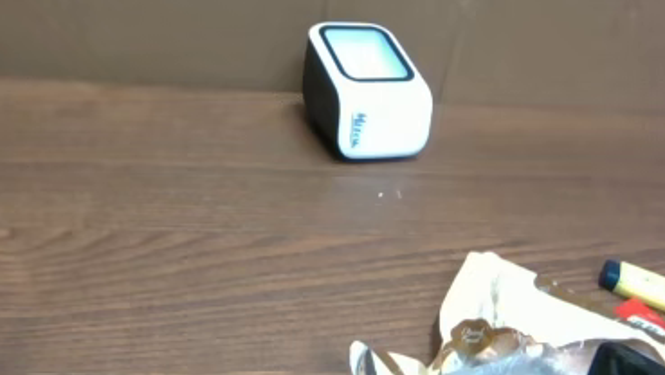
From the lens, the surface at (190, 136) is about 20 inches away.
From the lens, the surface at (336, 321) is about 14 inches away.
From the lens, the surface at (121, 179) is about 17 inches away.
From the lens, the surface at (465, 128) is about 24 inches away.
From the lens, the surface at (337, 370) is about 12 inches away.
